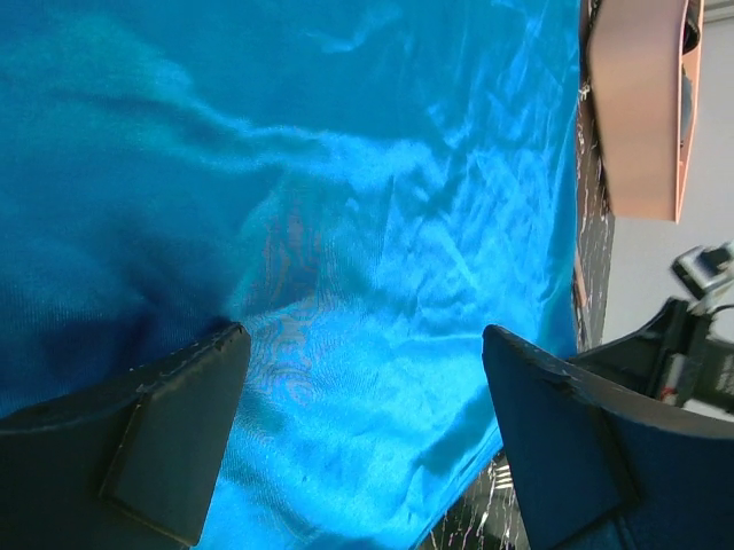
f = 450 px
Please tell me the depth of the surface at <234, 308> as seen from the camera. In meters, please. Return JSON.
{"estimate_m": 0.149}
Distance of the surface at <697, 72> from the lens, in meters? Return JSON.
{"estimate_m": 0.653}
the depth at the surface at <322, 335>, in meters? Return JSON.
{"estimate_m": 0.185}
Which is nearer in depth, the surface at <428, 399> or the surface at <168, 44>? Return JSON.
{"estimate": "surface at <168, 44>"}
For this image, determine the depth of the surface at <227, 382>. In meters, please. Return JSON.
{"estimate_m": 0.136}
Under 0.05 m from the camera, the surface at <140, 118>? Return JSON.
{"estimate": false}
